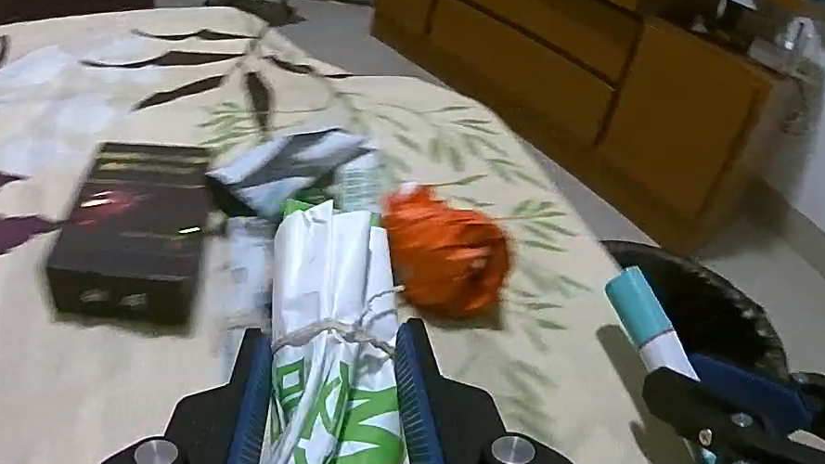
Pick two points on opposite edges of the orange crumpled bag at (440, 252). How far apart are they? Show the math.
Actual span: about 4.2 cm
Edges: (413, 305), (462, 210)
Span in pixels = sqrt((462 - 413)^2 + (305 - 210)^2) = 107 px
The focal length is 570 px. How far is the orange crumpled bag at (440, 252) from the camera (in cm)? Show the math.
Distance from the camera = focal length * actual span / span in pixels = 570 * 4.2 / 107 = 22.4 cm
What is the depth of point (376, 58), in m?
1.88
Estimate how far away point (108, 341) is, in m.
0.19
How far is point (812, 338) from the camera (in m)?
1.02
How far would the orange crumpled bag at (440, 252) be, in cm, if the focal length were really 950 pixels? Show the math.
Distance from the camera = focal length * actual span / span in pixels = 950 * 4.2 / 107 = 37.3 cm
